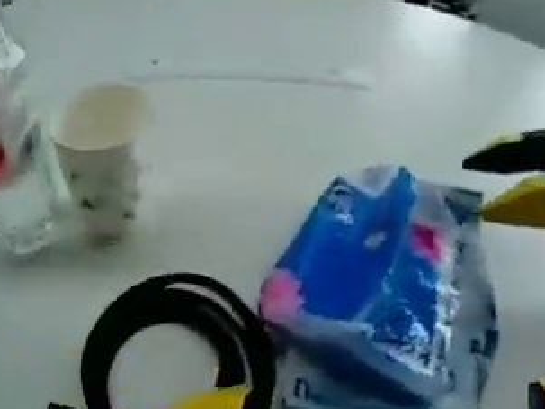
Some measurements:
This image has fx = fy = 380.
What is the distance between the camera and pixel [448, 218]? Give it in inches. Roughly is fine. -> 11 in
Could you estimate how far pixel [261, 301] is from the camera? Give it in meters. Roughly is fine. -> 0.19 m
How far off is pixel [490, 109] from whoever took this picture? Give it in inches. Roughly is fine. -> 19 in
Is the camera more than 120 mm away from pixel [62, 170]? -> yep
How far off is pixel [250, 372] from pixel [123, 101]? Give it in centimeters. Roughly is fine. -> 17 cm
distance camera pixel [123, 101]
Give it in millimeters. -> 225 mm
